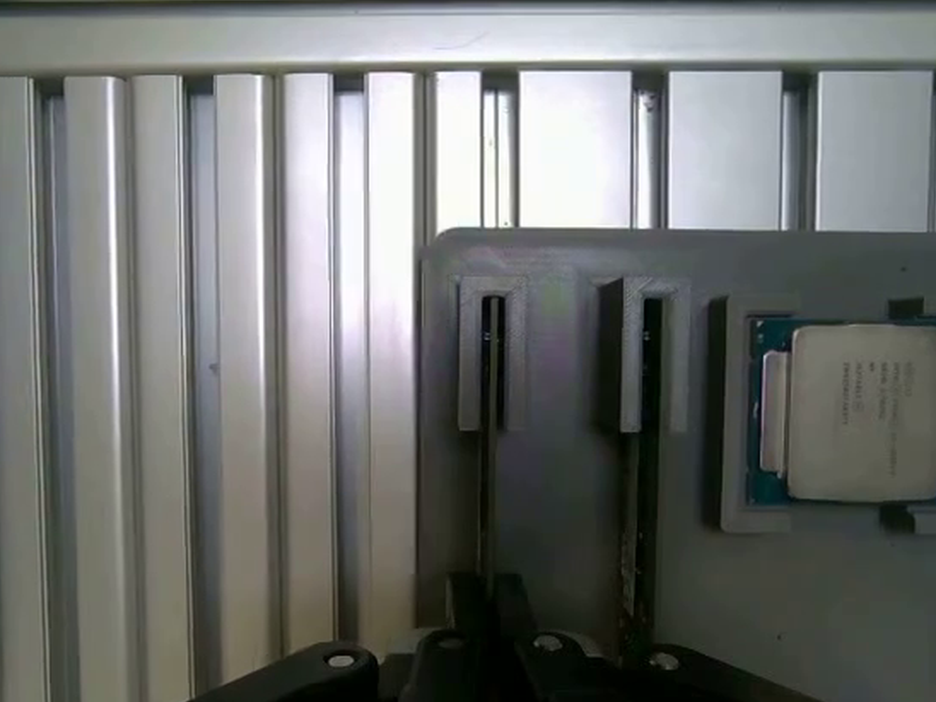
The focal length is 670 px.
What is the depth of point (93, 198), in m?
0.176
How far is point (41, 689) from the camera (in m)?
0.180
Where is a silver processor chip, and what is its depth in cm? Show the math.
Position in the image: (866, 383)
Endpoints: (868, 325), (868, 501)
Size in the image = 501 - 325 = 176 px
Real size ≈ 4.3 cm
Depth = focal length * real size / size in the image = 670 * 4.3 / 176 = 16.4 cm
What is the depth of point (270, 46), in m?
0.174
